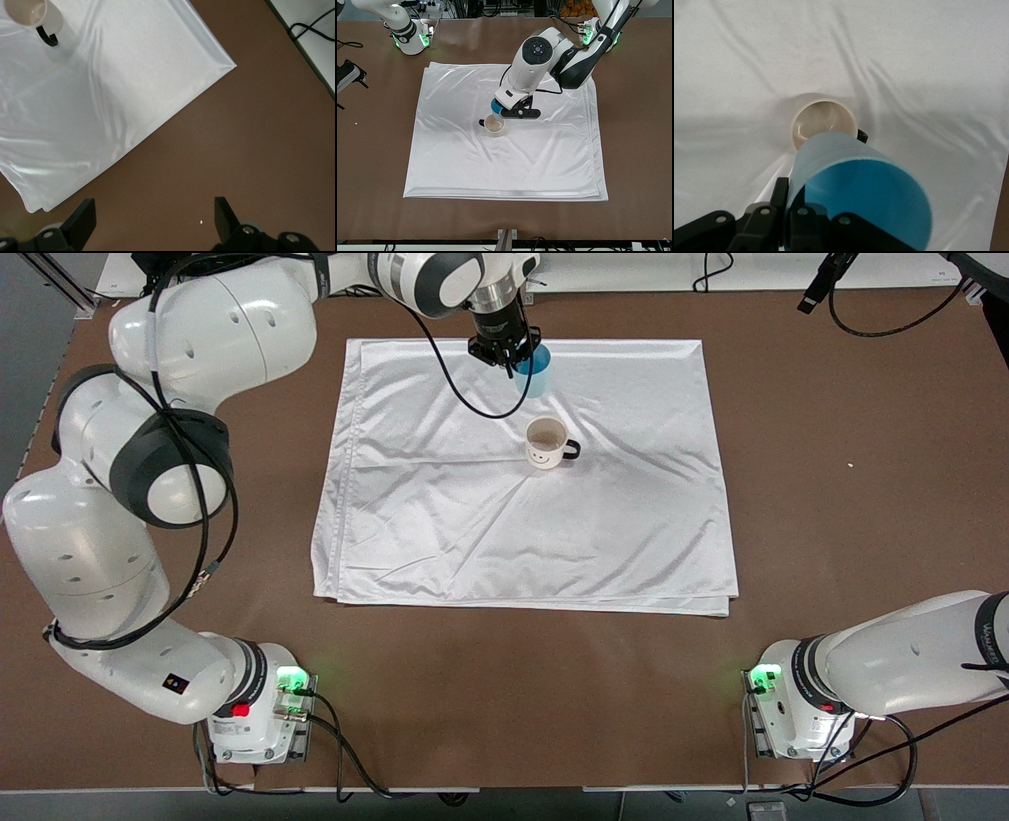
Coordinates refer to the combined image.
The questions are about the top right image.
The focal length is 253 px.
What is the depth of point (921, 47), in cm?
43.5
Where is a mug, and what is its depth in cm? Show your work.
Location: (823, 122)
Edges: (791, 128), (853, 114)
Size in pixels = sqrt((853 - 791)^2 + (128 - 114)^2) = 64 px
Physical size ≈ 10.5 cm
Depth = focal length * physical size / size in pixels = 253 * 10.5 / 64 = 41.5 cm
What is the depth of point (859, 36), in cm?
41.3
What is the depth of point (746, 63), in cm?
39.0
